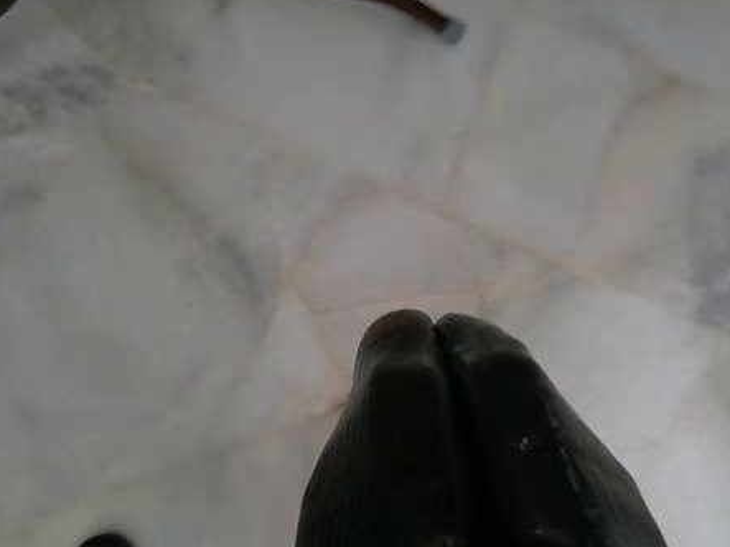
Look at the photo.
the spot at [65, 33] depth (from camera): 82.7 cm
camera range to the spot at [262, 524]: 62.6 cm
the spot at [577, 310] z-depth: 66.7 cm
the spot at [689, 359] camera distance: 65.0 cm
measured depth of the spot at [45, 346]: 68.9 cm
